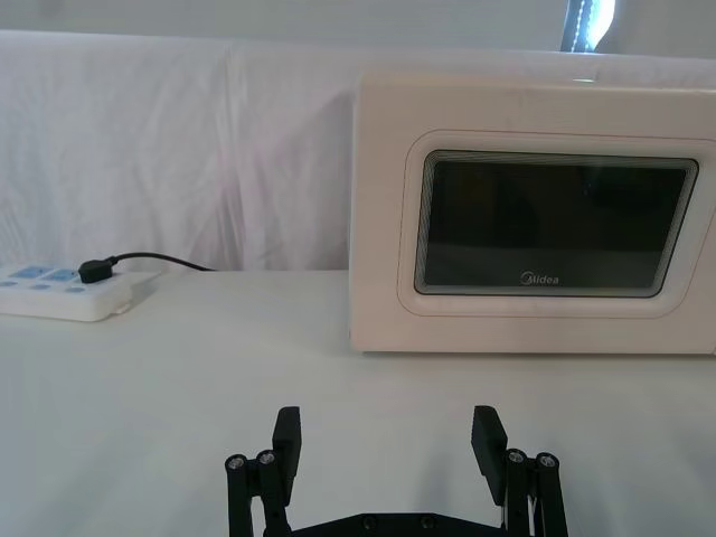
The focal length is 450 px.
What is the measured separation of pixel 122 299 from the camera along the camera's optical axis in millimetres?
498

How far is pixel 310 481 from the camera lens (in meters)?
0.287

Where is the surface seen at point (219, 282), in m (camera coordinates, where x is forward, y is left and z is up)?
(0.584, 0.188, -0.019)

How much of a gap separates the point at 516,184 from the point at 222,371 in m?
0.302

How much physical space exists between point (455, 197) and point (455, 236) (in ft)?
0.114

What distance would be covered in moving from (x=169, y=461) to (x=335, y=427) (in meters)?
0.116

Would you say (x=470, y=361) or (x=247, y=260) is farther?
(x=247, y=260)

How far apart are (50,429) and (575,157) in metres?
0.453

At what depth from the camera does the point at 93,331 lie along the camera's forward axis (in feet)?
1.489

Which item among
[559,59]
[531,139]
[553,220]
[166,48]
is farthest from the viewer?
[559,59]

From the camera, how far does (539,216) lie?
1.237 feet

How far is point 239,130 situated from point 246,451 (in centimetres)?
44.6

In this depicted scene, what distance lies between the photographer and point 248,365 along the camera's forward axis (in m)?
0.408

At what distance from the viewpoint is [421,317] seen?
0.407 metres

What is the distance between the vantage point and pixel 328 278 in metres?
0.607

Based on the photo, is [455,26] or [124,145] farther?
[455,26]

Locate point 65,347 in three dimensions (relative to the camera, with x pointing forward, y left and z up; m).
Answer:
(0.426, 0.288, -0.077)

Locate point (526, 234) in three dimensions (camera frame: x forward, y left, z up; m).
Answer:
(0.383, -0.142, 0.029)

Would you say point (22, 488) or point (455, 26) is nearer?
point (22, 488)

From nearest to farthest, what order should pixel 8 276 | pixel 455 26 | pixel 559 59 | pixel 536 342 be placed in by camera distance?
pixel 536 342
pixel 8 276
pixel 559 59
pixel 455 26

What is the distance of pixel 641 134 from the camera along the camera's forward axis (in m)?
0.345

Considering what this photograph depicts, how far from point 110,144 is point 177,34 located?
0.927 feet

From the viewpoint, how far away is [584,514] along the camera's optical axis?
0.883 feet
